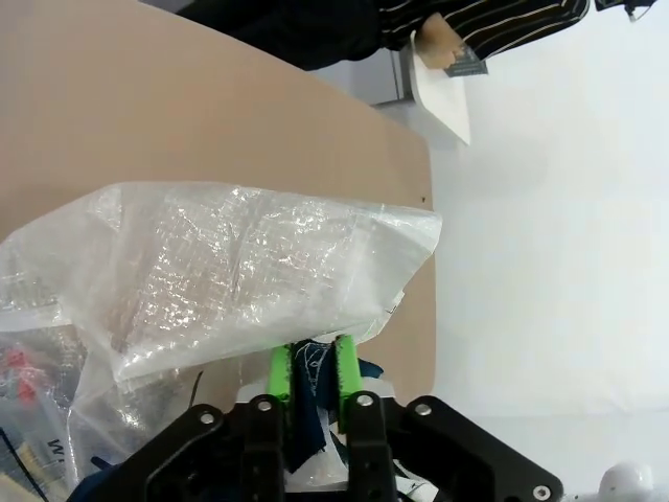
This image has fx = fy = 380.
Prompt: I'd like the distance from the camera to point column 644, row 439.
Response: The camera is 101.9 centimetres from point column 644, row 439.

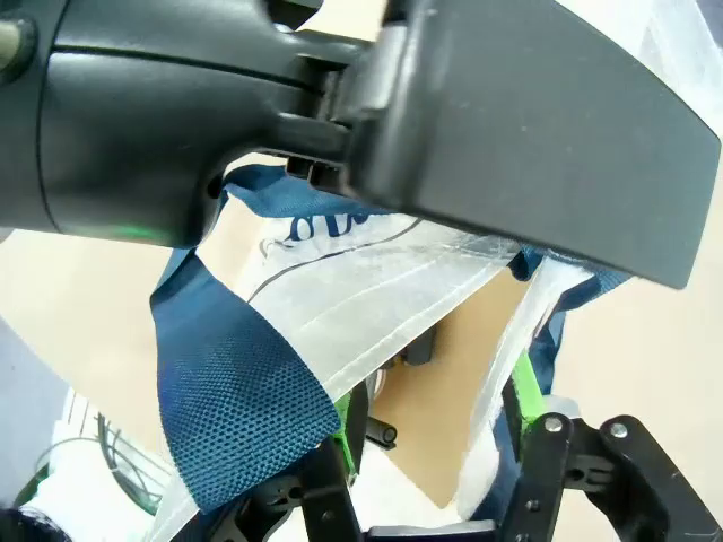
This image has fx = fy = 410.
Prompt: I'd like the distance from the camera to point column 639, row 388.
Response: The camera is 31.9 centimetres from point column 639, row 388.

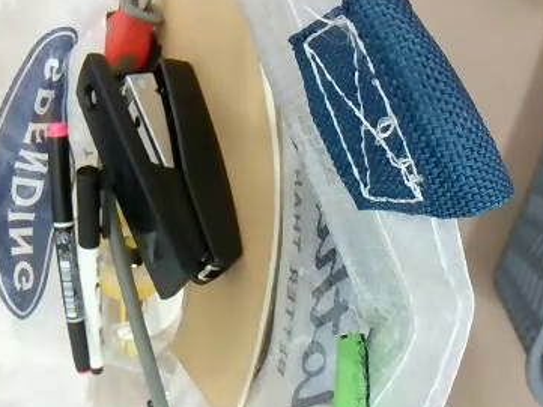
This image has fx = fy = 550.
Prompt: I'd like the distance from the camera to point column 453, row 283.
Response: The camera is 10.4 centimetres from point column 453, row 283.

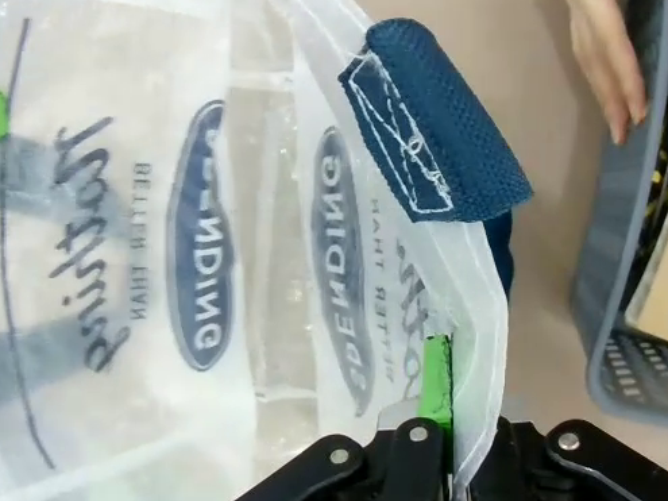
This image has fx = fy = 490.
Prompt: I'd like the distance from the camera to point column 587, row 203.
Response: The camera is 31.2 centimetres from point column 587, row 203.

